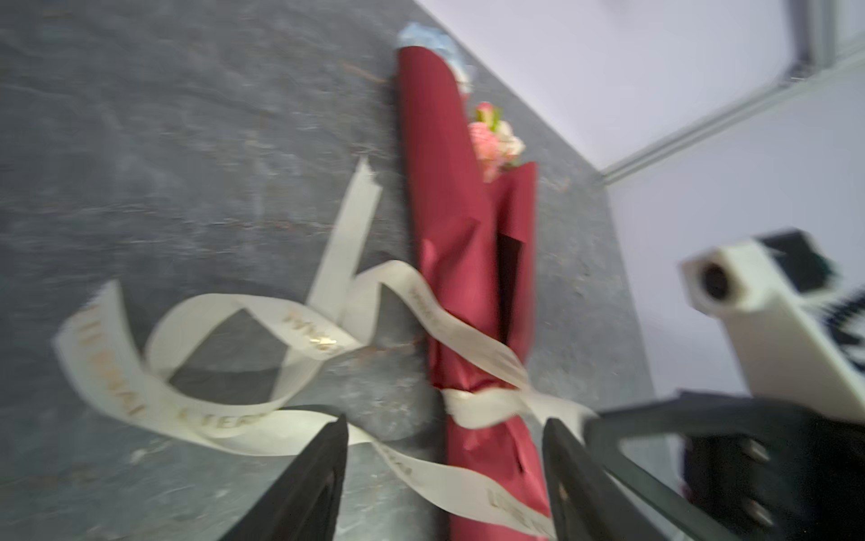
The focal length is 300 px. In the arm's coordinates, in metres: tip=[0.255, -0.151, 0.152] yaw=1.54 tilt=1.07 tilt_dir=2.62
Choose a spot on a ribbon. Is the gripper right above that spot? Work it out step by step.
Ribbon: pixel (318, 336)
Where the gripper would land: (288, 427)
Error right in the picture ≈ 0.001 m
Error up in the picture ≈ 0.049 m
Picture right, in the arm's axes = (cos(yaw), sin(yaw)) = (cos(1.54), sin(1.54)) = (0.031, 1.000)
Picture up, in the arm's axes = (-sin(yaw), cos(yaw)) = (-1.000, 0.031)
Move = error right × picture right + error up × picture up = 0.001 × (0.031, 1.000) + 0.049 × (-1.000, 0.031) = (-0.049, 0.003) m
New position = tip + move = (0.255, -0.151) + (-0.049, 0.003) = (0.206, -0.148) m
Length of the move = √((-0.049)² + 0.003²) = 0.049 m
Lined up (within 0.02 m)? 0.049 ≥ 0.02, so no
